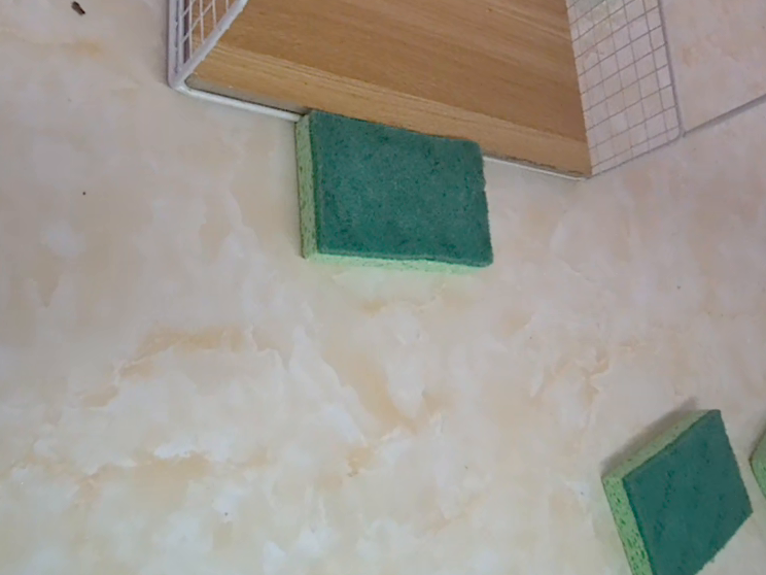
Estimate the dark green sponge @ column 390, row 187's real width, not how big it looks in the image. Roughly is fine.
7cm
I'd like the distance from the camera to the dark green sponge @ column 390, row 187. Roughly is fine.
37cm
